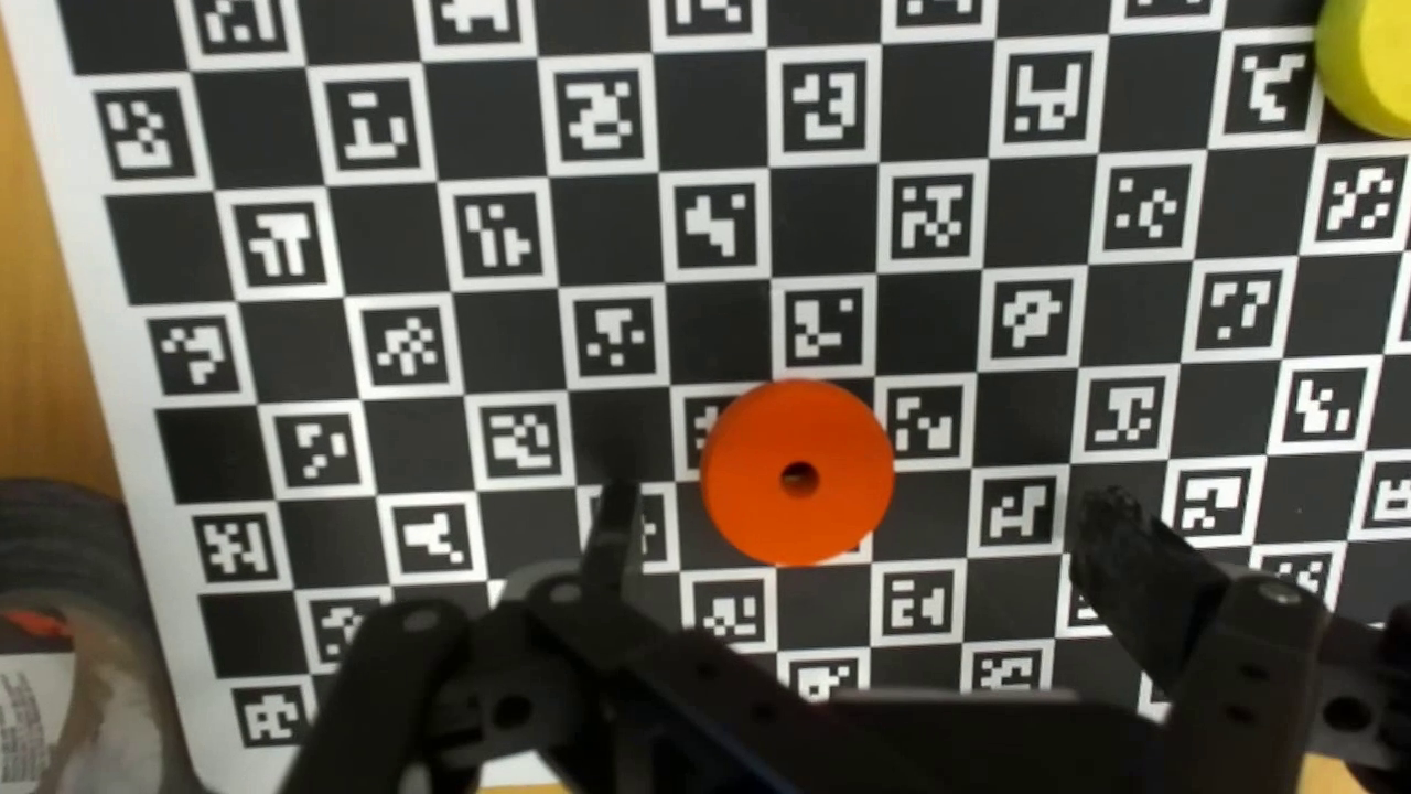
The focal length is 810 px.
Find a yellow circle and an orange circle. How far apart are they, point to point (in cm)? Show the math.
Yellow circle: at (1364, 31), depth: about 13.2 cm
Orange circle: at (796, 459), depth: about 15.0 cm
Gap across the image: about 11.5 cm
Depth gap = 15.0 - 13.2 = 1.8 cm
Distance = sqrt(gap across the image^2 + depth gap^2) = sqrt(11.5^2 + 1.8^2) = 11.6 cm
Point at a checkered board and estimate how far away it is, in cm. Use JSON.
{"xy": [467, 227], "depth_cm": 14.7}
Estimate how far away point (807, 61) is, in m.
0.14
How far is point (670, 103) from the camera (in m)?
0.14
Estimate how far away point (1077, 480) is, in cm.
16.2
